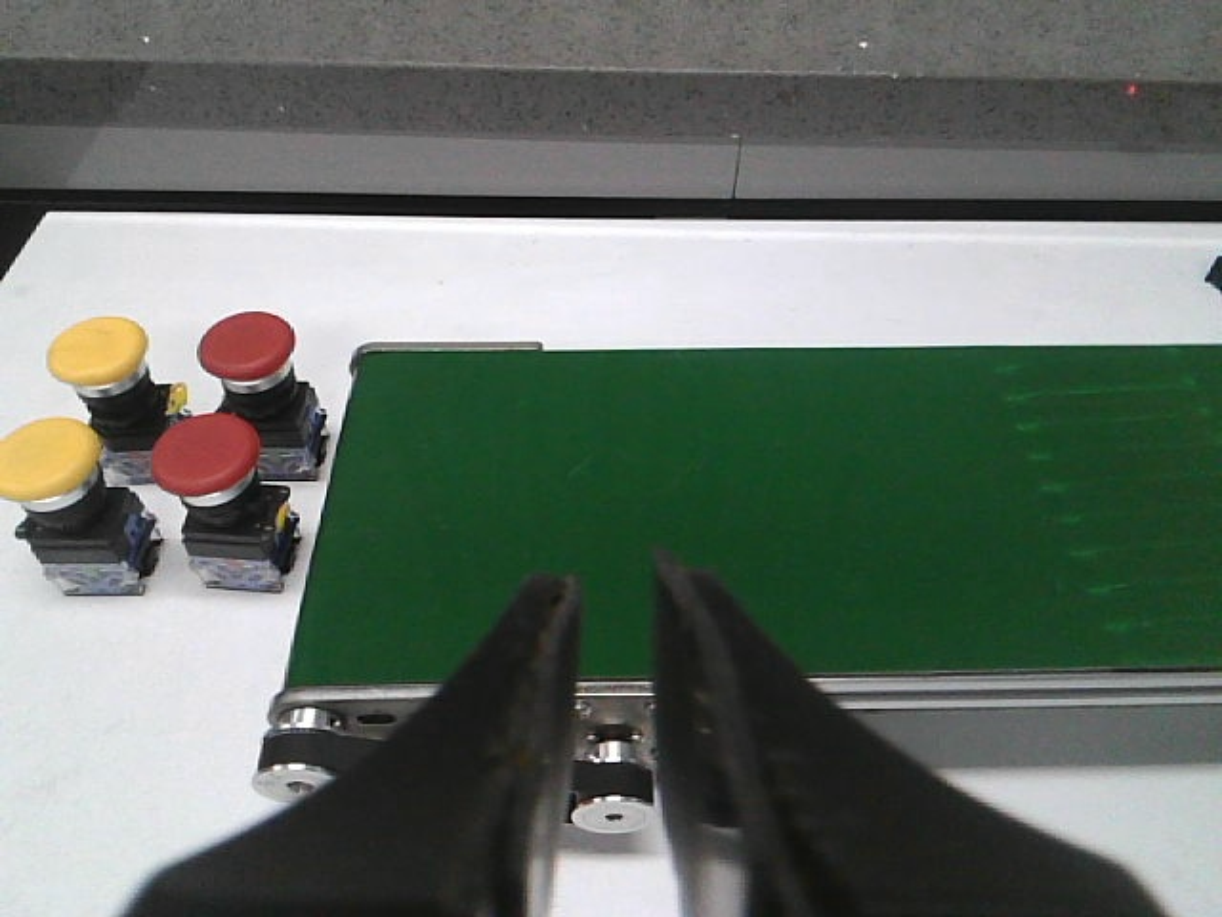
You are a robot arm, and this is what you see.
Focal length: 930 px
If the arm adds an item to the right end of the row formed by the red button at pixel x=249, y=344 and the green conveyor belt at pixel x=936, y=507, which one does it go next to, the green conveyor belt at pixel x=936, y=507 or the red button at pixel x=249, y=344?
the green conveyor belt
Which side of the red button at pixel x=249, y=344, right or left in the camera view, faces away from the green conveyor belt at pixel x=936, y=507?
left
